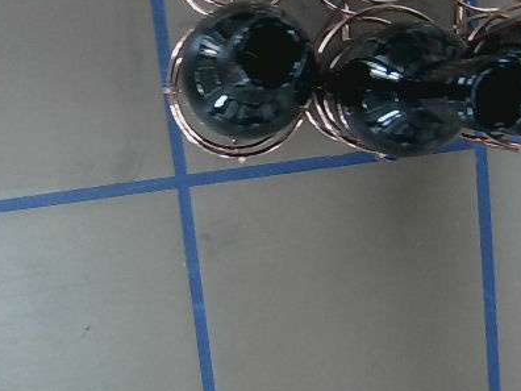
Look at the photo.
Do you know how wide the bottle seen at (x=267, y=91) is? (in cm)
7 centimeters.

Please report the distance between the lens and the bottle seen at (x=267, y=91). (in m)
0.30 meters.

